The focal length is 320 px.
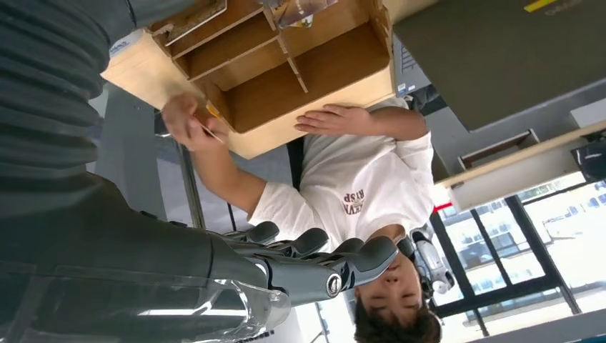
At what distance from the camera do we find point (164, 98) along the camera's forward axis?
20.24 inches

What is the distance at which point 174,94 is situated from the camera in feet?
1.675
